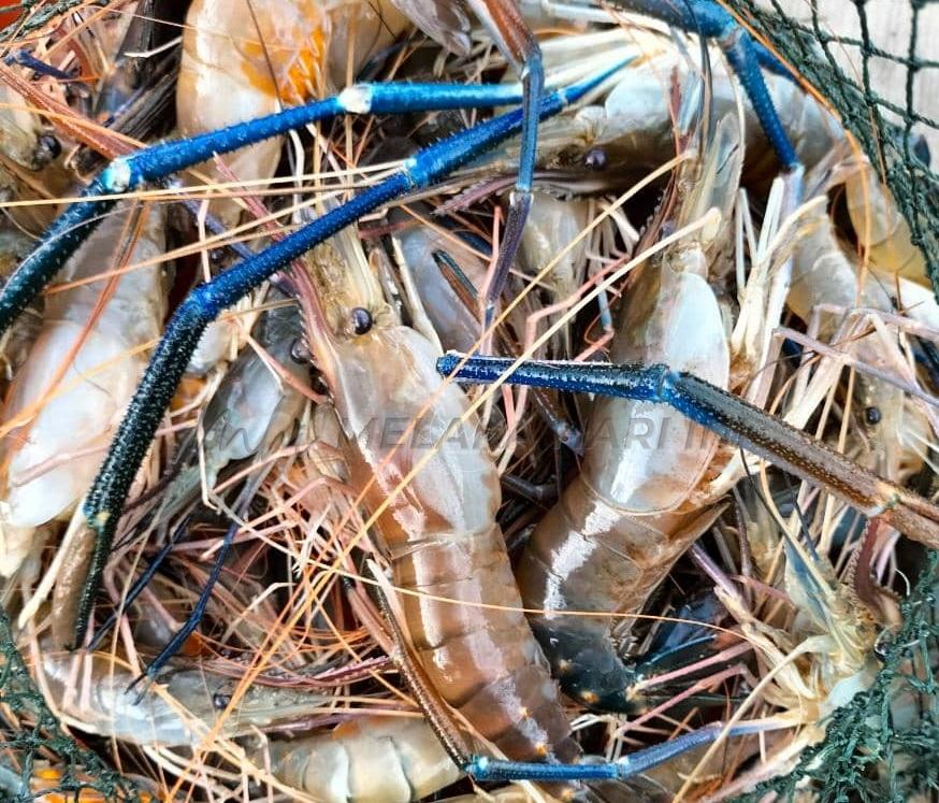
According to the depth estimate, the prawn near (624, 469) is 36 centimetres from the camera.
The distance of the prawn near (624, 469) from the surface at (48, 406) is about 16 centimetres.
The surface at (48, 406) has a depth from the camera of 35 centimetres.
